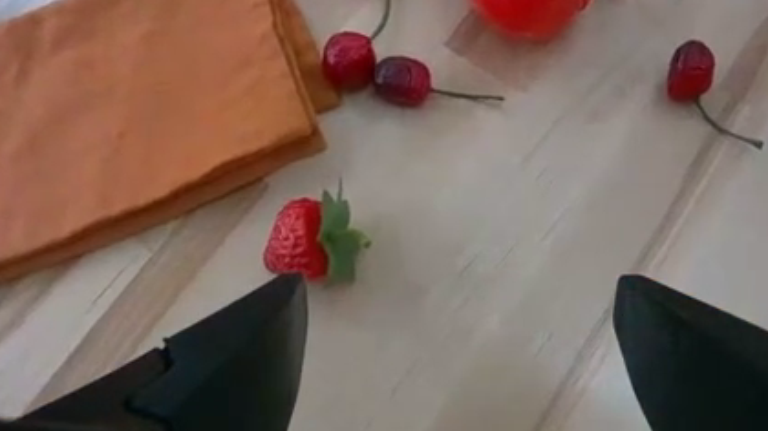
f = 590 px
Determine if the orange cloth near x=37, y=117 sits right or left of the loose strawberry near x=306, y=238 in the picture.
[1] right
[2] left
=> [2]
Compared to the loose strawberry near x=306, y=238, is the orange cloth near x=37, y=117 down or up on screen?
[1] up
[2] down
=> [1]
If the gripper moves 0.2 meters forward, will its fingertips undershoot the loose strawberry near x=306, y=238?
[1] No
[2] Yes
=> [1]
